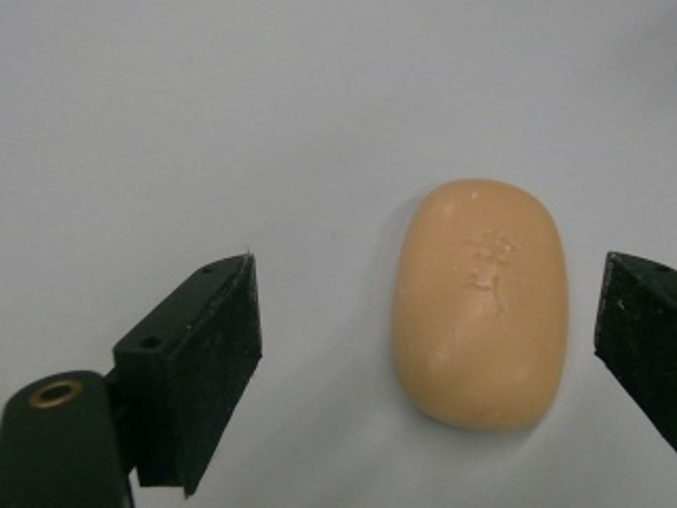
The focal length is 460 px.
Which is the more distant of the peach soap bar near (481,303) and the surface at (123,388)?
peach soap bar near (481,303)
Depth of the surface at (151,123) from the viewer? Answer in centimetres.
22.1
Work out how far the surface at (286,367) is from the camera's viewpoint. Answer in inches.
6.2
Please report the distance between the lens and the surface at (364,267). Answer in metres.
0.175
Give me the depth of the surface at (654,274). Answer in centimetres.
8.0
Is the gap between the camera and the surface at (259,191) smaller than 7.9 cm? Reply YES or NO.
NO
